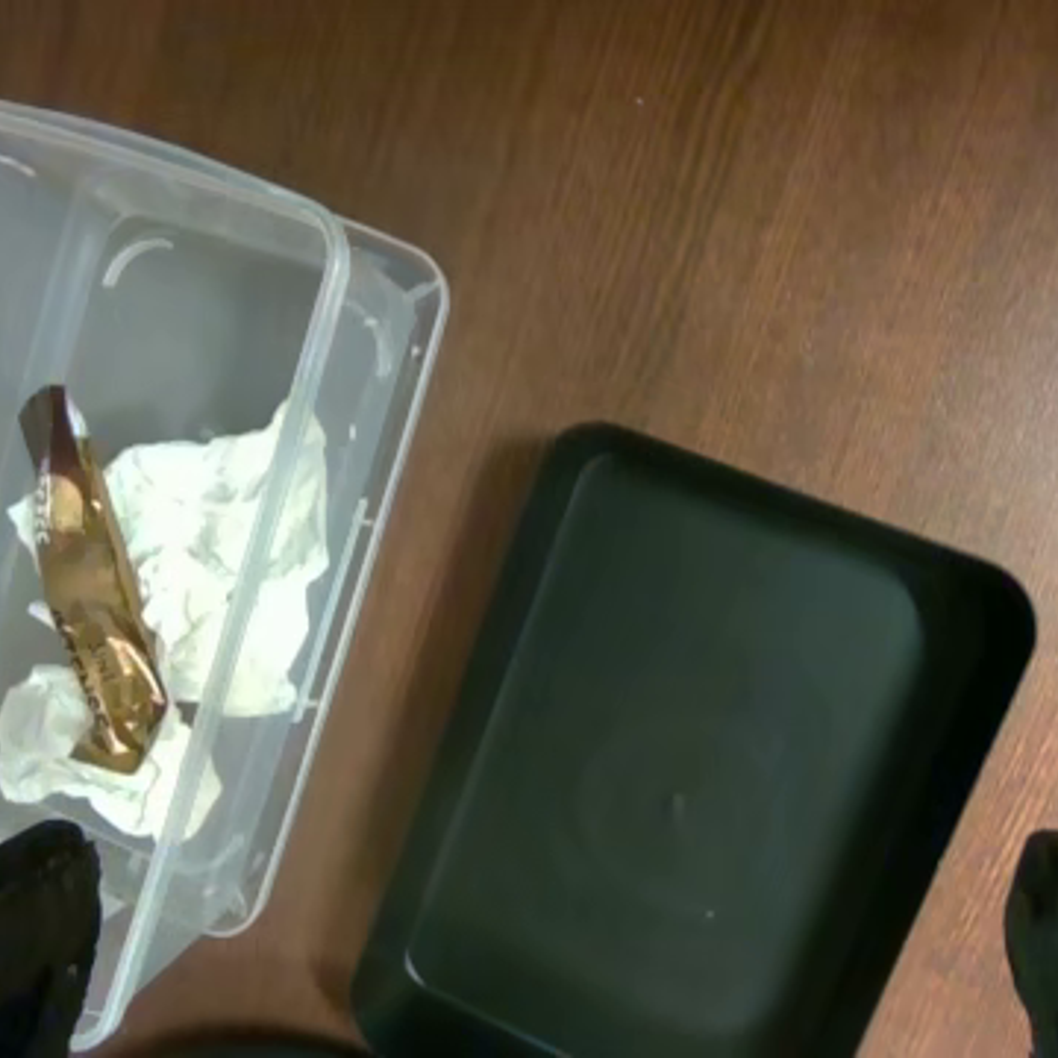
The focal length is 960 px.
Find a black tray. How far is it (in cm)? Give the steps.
Location: (747, 659)
Endpoints: (449, 721), (920, 896)
Span in the image = √((920 - 449)² + (896 - 721)²) = 502 px
Physical span ≈ 20.1 cm
Depth = focal length · physical span / span in the image = 960 · 20.1 / 502 = 38.4 cm
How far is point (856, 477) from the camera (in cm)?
37.6
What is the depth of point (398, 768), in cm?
42.2
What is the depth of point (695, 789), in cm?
39.0
